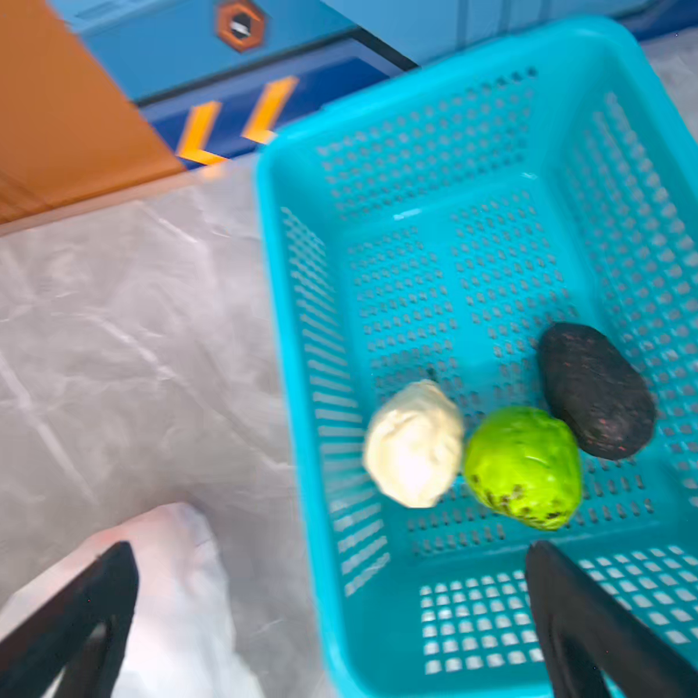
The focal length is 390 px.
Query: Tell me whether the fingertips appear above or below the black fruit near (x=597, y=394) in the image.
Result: Below
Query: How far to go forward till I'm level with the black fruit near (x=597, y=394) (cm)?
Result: ~14.8 centimeters
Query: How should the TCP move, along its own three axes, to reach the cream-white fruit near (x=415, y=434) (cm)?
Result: 5.2 centimeters to the right, then 7.8 centimeters down, then 14.3 centimeters forward
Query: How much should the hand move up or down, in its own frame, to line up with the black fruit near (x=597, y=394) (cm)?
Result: 5.0 centimeters down
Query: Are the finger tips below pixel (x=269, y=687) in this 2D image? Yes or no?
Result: No
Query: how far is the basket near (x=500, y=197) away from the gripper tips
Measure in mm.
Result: ~347 millimeters
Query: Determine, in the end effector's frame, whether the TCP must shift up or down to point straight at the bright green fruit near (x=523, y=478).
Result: Down
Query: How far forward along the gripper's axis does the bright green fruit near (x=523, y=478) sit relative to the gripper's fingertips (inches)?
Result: ~4.4 inches
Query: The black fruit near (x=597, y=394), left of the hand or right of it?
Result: Right
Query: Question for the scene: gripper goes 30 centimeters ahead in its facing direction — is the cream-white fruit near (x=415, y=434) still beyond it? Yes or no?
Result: No
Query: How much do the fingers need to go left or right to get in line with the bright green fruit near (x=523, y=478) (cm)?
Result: 11.2 centimeters to the right
